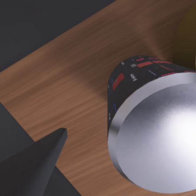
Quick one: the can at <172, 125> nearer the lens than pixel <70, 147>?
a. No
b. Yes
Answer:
b. Yes
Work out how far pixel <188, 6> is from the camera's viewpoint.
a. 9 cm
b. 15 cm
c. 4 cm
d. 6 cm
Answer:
b. 15 cm
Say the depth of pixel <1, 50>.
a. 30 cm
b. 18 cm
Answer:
b. 18 cm
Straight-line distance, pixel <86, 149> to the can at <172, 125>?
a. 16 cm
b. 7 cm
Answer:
a. 16 cm
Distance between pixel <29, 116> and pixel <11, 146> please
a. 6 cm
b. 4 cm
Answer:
a. 6 cm
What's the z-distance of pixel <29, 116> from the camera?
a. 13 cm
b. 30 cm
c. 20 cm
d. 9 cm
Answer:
c. 20 cm
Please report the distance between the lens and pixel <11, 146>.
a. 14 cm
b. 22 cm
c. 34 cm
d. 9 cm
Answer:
b. 22 cm
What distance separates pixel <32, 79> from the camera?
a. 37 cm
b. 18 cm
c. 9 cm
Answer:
b. 18 cm
